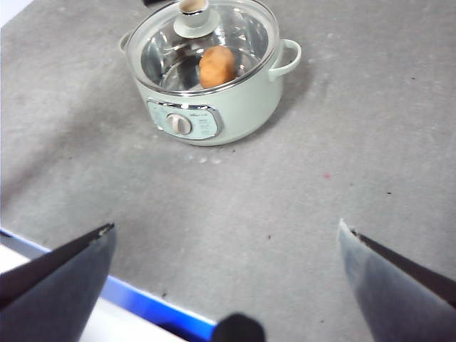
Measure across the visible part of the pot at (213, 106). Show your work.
True span ~ 23.0 cm
Opposite edges: (144, 101), (279, 33)
Span in the image = sqrt((279 - 144)**2 + (101 - 33)**2) = 151 px
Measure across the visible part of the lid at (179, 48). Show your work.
True span ~ 24.1 cm
Opposite edges: (126, 52), (277, 43)
Span in the image = sqrt((277 - 126)**2 + (52 - 43)**2) = 151 px
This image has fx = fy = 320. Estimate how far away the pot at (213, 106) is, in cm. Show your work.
Depth = focal length * true span / span in the image = 320 * 23.0 / 151 = 48.7 cm
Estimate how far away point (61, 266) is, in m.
0.09
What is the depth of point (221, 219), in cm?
48.4
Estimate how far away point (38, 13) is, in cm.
87.4
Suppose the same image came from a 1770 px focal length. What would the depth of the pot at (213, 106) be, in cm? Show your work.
Depth = focal length * true span / span in the image = 1770 * 23.0 / 151 = 269.6 cm
